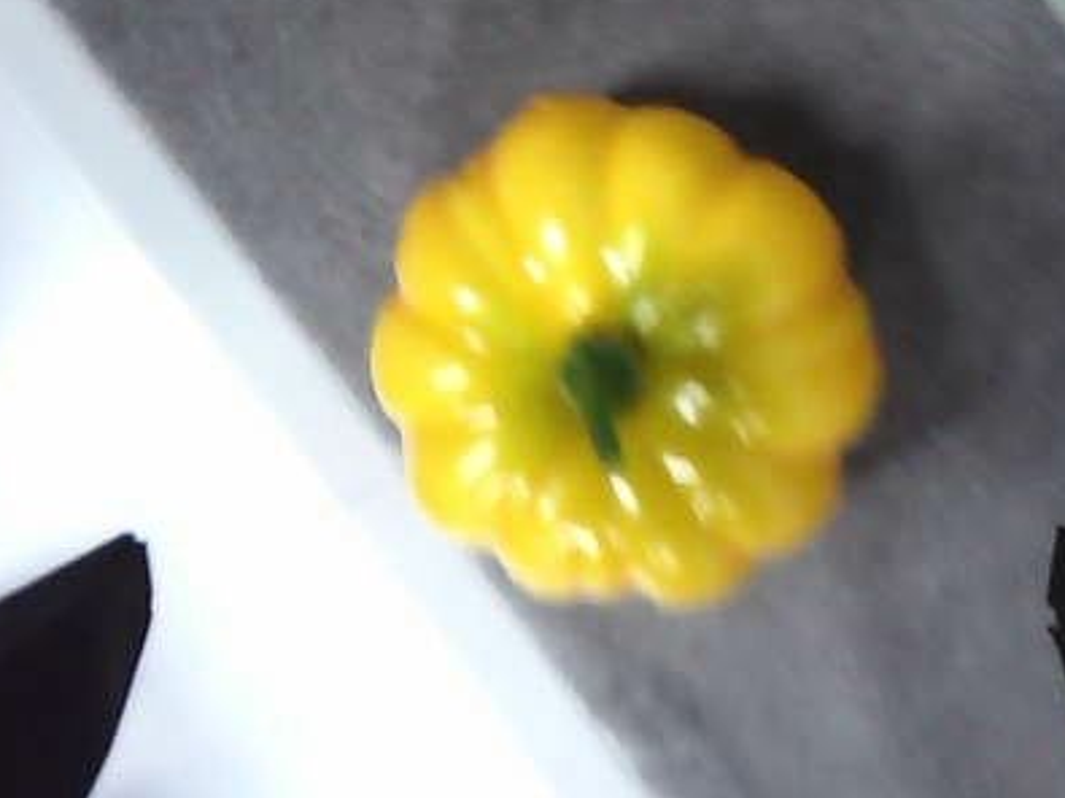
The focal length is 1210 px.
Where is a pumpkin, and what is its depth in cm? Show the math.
Location: (629, 349)
Opposite edges: (563, 598), (695, 114)
Size in pixels = √((695 − 563)² + (598 − 114)²) = 502 px
True size ≈ 7.6 cm
Depth = focal length × true size ÷ size in pixels = 1210 × 7.6 ÷ 502 = 18.3 cm
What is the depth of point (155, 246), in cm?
24.6
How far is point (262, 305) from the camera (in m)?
0.244
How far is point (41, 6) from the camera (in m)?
0.243
